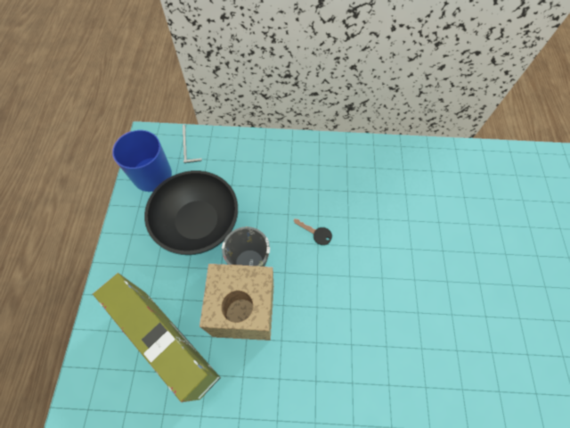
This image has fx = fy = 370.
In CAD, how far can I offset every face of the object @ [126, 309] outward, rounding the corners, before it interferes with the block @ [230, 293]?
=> Approx. 0.8 inches
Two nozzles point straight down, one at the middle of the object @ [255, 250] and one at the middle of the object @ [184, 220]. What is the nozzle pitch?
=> Approx. 3.5 inches
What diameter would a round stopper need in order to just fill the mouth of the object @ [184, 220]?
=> Approx. 4.0 inches
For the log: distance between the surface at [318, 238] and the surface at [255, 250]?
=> Approx. 3.0 inches
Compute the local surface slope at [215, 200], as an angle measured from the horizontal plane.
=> Approx. 30 deg
